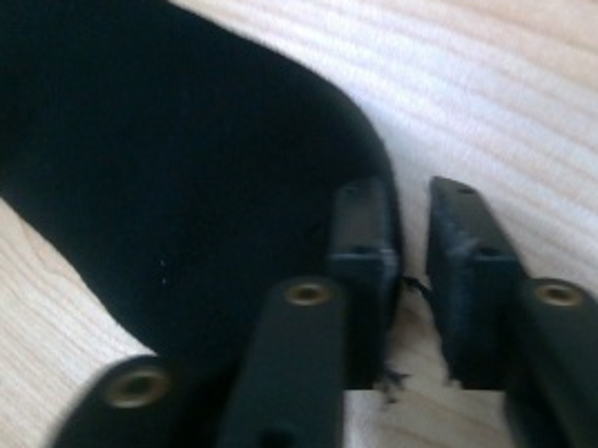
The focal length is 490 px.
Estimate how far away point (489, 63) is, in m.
0.134
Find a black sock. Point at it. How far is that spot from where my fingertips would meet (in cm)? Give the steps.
Where the fingertips would meet: at (394, 226), depth ≈ 11.2 cm
Black sock: at (157, 139), depth ≈ 13.6 cm
Forward = object depth - fingertip depth = 13.6 - 11.2 = 2.4 cm
Right of the fingertips ≈ -6.5 cm
Down from the fingertips ≈ -2.3 cm
Distance = √(forward² + right² + down²) = √(2.4² + (-6.5)² + (-2.3)²) = 7.3 cm
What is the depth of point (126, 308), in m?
0.115
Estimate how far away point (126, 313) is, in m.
0.115
